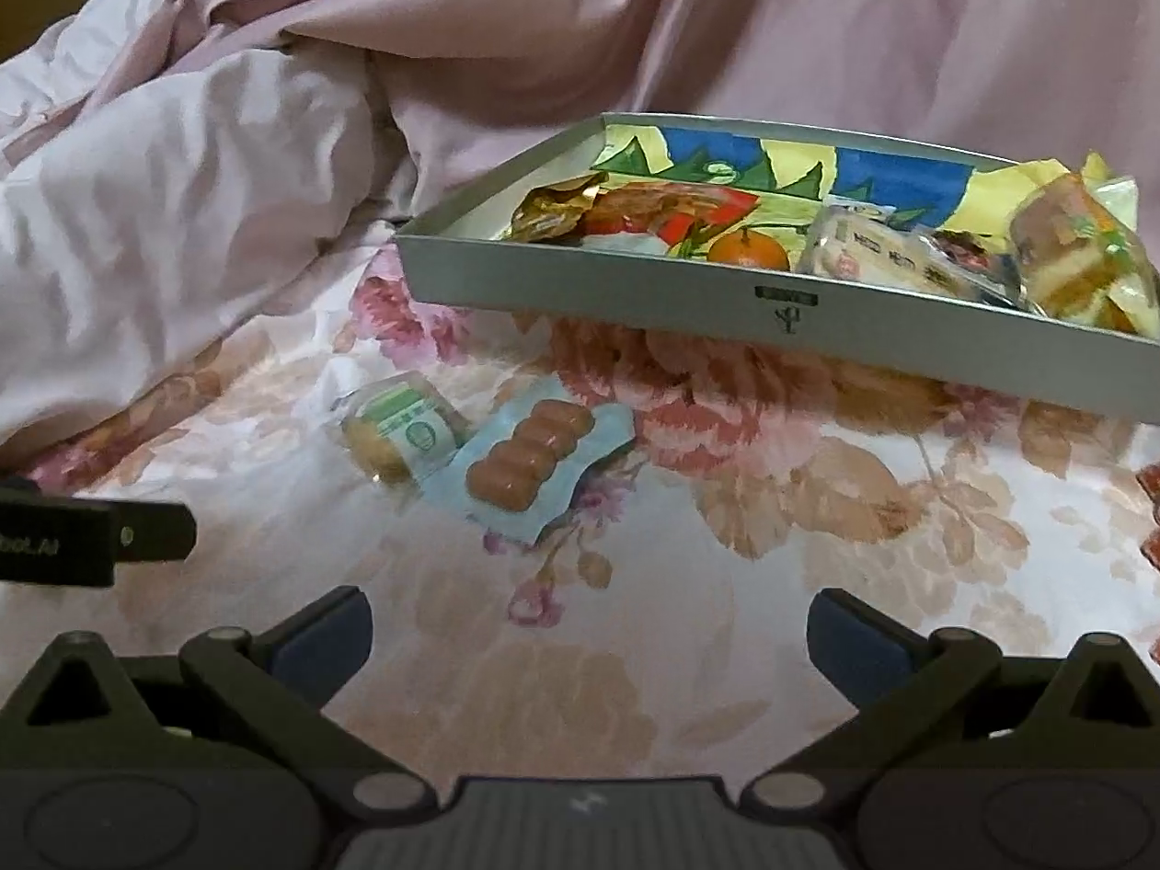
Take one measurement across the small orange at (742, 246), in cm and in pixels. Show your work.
Physical size ≈ 3.0 cm
Edges: (714, 243), (787, 253)
Size in pixels = √((787 - 714)² + (253 - 243)²) = 74 px
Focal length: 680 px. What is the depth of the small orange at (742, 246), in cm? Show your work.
Distance = focal length · physical size / size in pixels = 680 · 3.0 / 74 = 27.6 cm
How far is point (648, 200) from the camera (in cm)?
31.9
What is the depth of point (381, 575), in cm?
24.3
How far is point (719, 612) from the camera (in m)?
0.225
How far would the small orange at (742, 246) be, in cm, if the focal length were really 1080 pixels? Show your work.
Distance = focal length · physical size / size in pixels = 1080 · 3.0 / 74 = 43.8 cm
